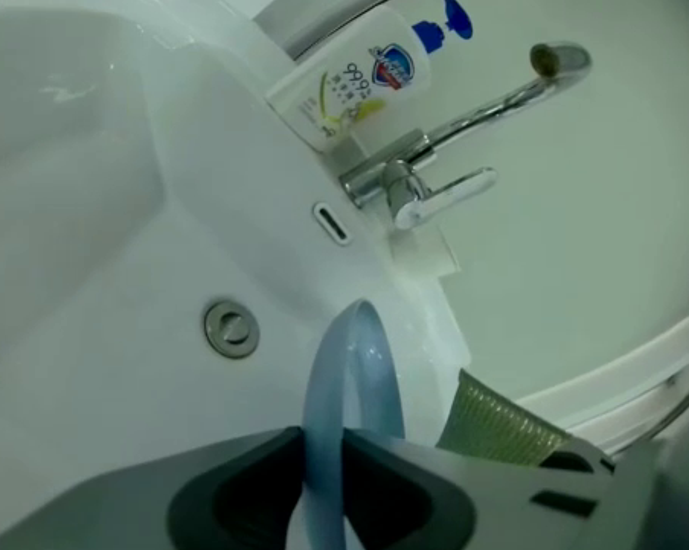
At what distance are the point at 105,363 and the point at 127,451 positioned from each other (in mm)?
68

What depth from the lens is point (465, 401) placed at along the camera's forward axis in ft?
0.50

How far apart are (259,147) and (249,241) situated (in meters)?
0.10

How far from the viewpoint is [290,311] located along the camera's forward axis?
0.28 m

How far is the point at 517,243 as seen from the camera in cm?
50.9

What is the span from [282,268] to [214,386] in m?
0.15

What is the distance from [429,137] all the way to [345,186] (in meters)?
0.10

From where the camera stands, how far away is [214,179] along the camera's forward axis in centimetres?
20.3

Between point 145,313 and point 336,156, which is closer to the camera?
point 145,313

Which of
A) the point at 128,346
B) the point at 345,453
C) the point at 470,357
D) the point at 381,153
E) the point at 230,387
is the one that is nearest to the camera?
the point at 345,453

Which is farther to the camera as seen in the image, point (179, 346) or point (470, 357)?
point (470, 357)

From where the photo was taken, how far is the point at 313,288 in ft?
0.91

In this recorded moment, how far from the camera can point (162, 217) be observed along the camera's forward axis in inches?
7.55

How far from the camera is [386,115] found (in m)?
0.24

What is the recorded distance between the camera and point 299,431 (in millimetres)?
84

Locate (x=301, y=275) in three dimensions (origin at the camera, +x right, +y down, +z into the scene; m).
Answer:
(-0.051, -0.001, 0.267)

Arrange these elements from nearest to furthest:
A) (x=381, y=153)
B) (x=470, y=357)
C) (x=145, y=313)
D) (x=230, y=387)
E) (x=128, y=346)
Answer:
(x=128, y=346)
(x=145, y=313)
(x=230, y=387)
(x=381, y=153)
(x=470, y=357)

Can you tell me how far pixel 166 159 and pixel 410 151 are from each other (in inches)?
9.70

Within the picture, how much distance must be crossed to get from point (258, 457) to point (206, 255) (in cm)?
22.2

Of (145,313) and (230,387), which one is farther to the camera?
(230,387)

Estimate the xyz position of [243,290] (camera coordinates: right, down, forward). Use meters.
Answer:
(-0.116, 0.015, 0.248)

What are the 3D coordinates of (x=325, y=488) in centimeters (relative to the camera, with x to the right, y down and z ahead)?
(-0.6, 9.1, 7.3)

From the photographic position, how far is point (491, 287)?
58.5 cm
